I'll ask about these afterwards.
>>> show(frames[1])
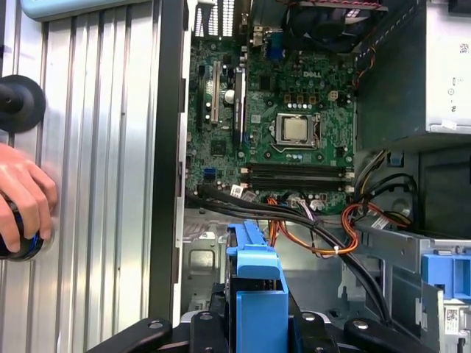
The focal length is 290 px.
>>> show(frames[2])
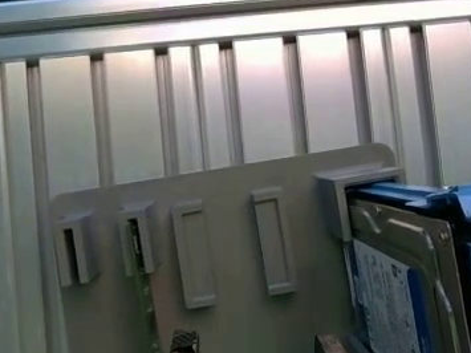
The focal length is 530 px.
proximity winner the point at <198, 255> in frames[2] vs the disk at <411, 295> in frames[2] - the disk at <411, 295> in frames[2]
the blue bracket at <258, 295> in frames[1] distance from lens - 109 mm
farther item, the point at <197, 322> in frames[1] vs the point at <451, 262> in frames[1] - the point at <451, 262> in frames[1]
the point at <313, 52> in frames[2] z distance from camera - 319 mm
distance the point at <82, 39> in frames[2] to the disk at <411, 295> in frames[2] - 232 mm
